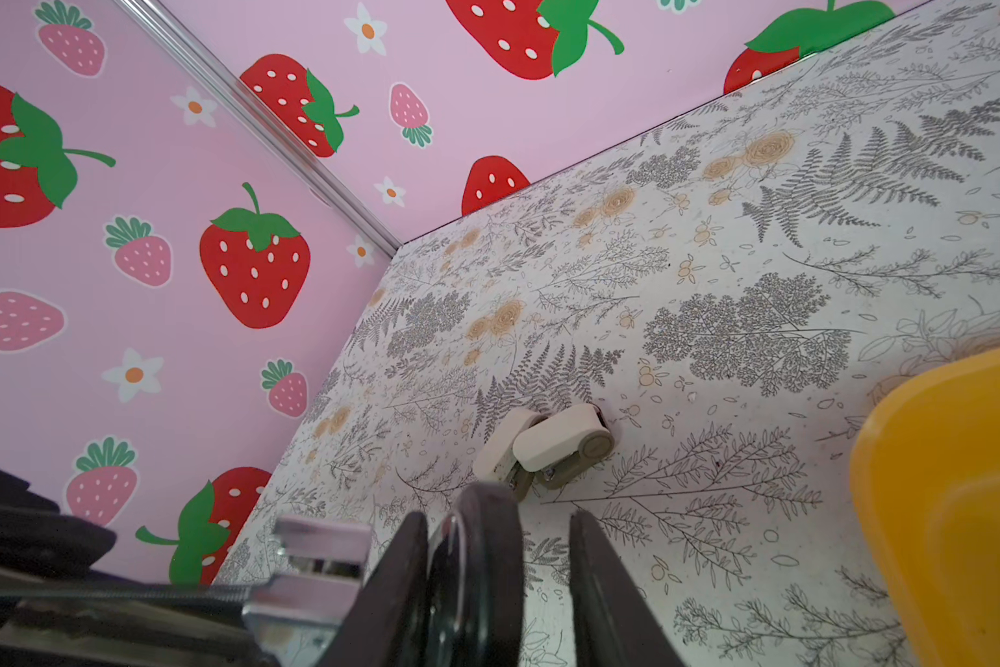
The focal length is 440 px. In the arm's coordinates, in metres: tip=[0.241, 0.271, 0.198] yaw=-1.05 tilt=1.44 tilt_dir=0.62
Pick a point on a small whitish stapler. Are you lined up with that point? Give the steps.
Small whitish stapler: pixel (549, 446)
Where the gripper would land if it went straight down: (496, 538)
Gap right in the image ≈ -0.069 m, after correcting for the viewing angle (in raw pixels, the point is right of the landing spot)
Gap up in the image ≈ 0.132 m
Image right, in the arm's axes = (cos(yaw), sin(yaw)) = (cos(-1.05), sin(-1.05)) = (0.498, -0.867)
Image up, in the arm's axes = (-sin(yaw), cos(yaw)) = (0.867, 0.498)
Move = gap right × image right + gap up × image up = -0.069 × (0.498, -0.867) + 0.132 × (0.867, 0.498) = (0.080, 0.126) m
Target = tip + move = (0.241, 0.271) + (0.080, 0.126) = (0.321, 0.397) m
Length of the move = √(0.080² + 0.126²) = 0.149 m
Lined up (within 0.02 m)? 0.149 ≥ 0.02, so no
